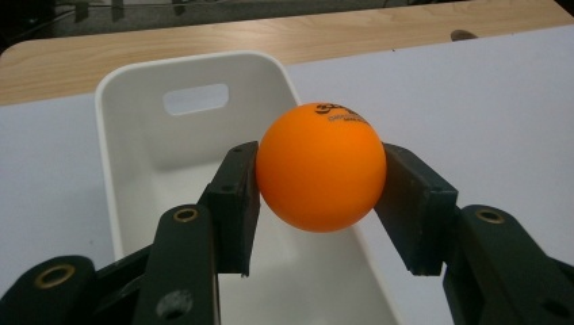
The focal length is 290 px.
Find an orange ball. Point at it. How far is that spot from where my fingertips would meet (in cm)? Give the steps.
Where the fingertips would meet: at (313, 179), depth ≈ 11.2 cm
Orange ball: at (321, 161), depth ≈ 8.2 cm
Ahead = object depth - fingertip depth = 8.2 - 11.2 = -3.0 cm
Right of the fingertips ≈ -0.1 cm
Down from the fingertips ≈ -0.7 cm
Distance = sqrt(ahead^2 + right^2 + down^2) = sqrt((-3.0)^2 + (-0.1)^2 + (-0.7)^2) = 3.1 cm
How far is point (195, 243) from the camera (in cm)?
6.3
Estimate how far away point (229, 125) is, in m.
0.213
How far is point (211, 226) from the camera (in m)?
0.069
